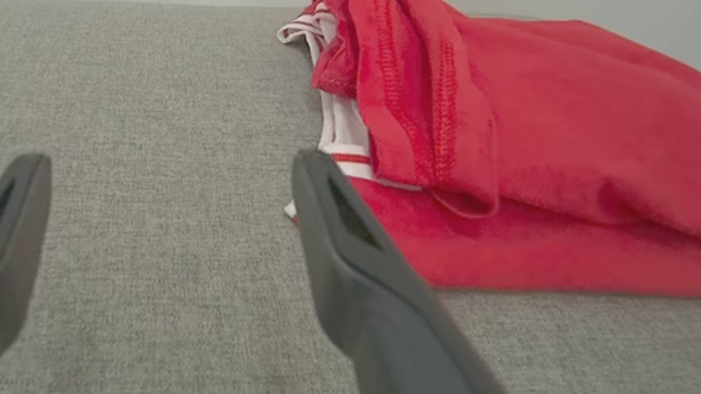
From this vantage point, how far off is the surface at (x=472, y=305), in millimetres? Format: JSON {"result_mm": 189}
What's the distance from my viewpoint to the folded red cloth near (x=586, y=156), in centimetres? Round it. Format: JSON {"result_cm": 21}
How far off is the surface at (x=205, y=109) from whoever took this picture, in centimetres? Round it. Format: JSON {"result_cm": 24}
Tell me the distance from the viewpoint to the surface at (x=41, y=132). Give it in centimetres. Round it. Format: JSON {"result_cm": 20}
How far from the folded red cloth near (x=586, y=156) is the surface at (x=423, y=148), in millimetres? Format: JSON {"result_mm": 49}
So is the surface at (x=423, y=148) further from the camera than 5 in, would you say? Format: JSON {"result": true}
